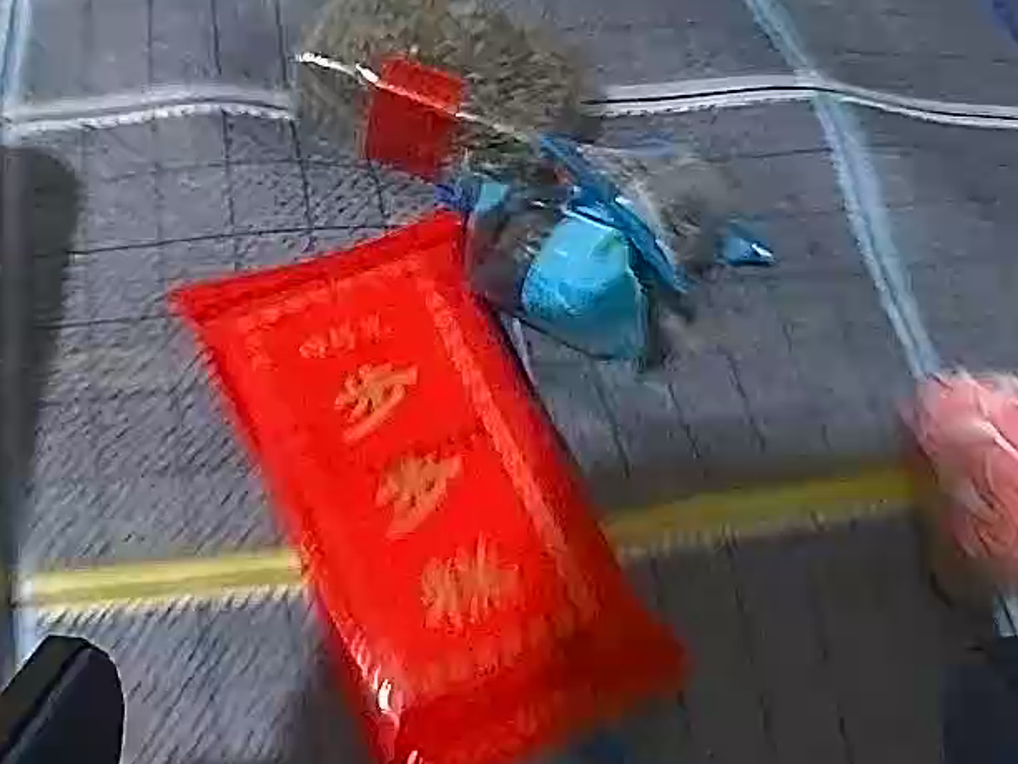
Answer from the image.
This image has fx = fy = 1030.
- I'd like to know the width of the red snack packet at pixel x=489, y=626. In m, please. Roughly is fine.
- roughly 0.05 m
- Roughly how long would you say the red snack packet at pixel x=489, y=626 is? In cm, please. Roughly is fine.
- roughly 10 cm
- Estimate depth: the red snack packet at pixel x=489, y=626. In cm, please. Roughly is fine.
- roughly 18 cm
